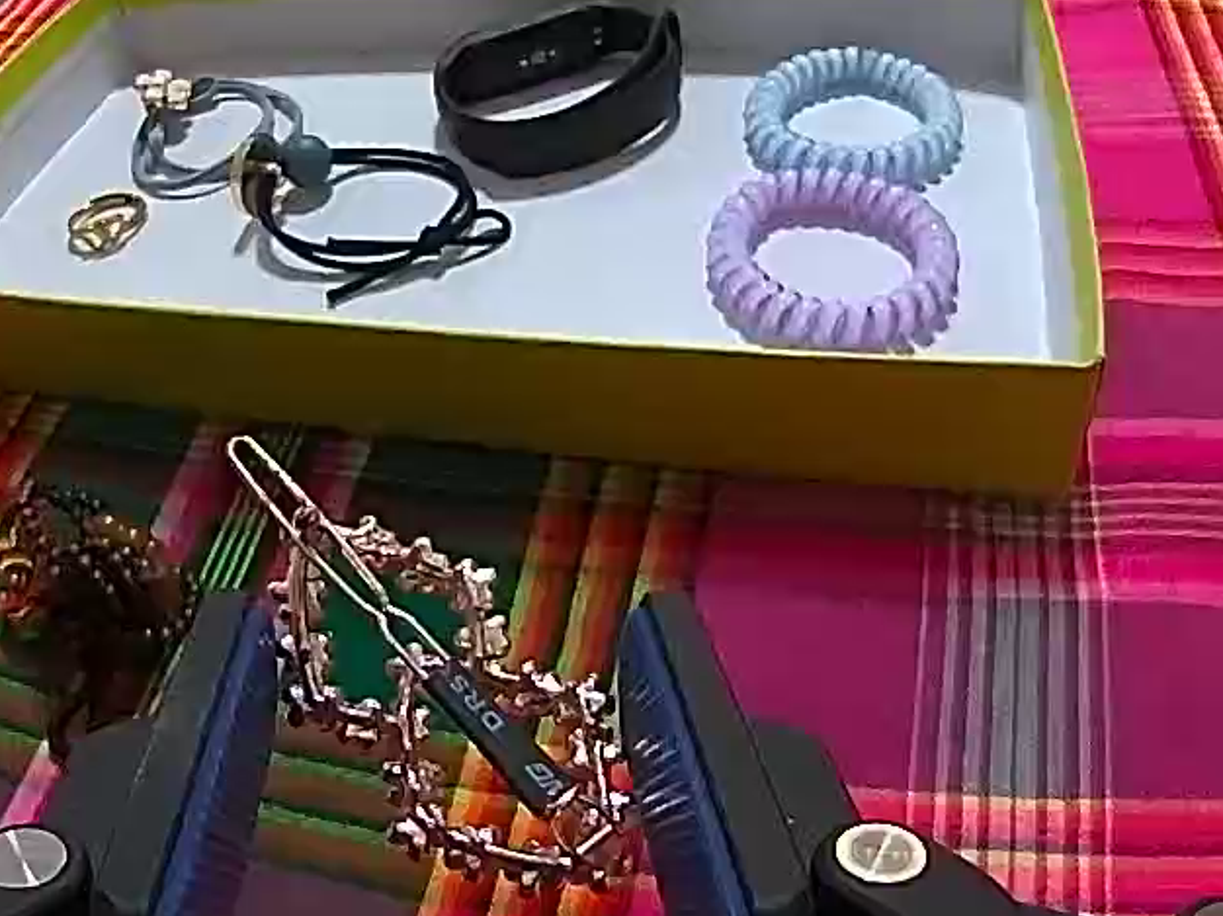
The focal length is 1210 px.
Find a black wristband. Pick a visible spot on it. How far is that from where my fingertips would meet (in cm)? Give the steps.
Where the fingertips would meet: pixel (447, 658), depth ≈ 12.9 cm
Black wristband: pixel (624, 41), depth ≈ 31.4 cm
Ahead = object depth - fingertip depth = 31.4 - 12.9 = 18.5 cm
Right of the fingertips ≈ 4.9 cm
Down from the fingertips ≈ -11.3 cm
Distance = √(ahead² + right² + down²) = √(18.5² + 4.9² + (-11.3)²) = 22.2 cm
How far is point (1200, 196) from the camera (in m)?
0.24
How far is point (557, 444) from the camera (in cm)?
22.0
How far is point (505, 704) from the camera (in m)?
0.13
